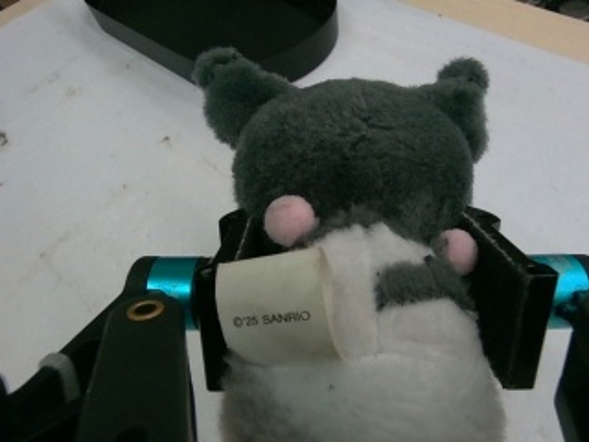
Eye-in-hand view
Question: Answer this for the image: point <496, 325> closer to the camera than point <562, 83>?
(A) No
(B) Yes
Answer: (B) Yes

Question: the depth at point <199, 214>?
(A) 7 cm
(B) 4 cm
(C) 14 cm
(D) 27 cm
Answer: (D) 27 cm

Question: Camera-to-point <479, 127> range?
(A) 9 cm
(B) 2 cm
(C) 19 cm
(D) 4 cm
Answer: (A) 9 cm

Question: Find the distance between point <173, 133> and the camera.
(A) 16 cm
(B) 32 cm
(C) 127 cm
(D) 64 cm
Answer: (B) 32 cm

Question: quick q: point <507, 225> farther from cam than point <188, 61>?
(A) Yes
(B) No
Answer: (B) No

Question: Between point <496, 325> and point <173, 133>, how far is it?
(A) 18 cm
(B) 72 cm
(C) 46 cm
(D) 29 cm
Answer: (D) 29 cm

